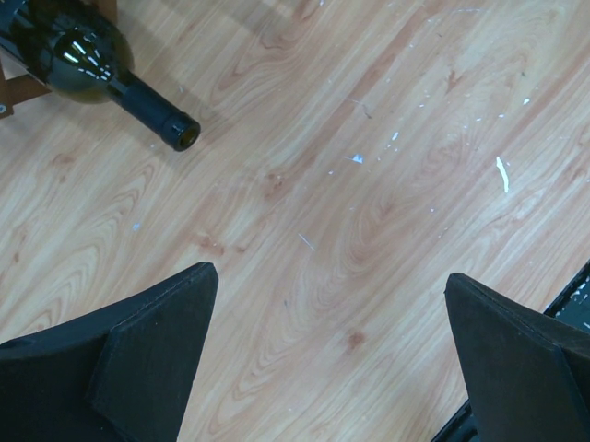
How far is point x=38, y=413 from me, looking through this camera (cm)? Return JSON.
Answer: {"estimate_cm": 6}
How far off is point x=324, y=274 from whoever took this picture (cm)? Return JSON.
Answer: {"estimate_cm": 38}
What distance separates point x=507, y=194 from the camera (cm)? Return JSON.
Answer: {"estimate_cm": 35}
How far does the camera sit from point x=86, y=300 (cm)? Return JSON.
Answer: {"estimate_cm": 43}
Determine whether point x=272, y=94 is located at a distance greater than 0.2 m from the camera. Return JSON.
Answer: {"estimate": true}
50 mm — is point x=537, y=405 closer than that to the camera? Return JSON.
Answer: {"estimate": false}
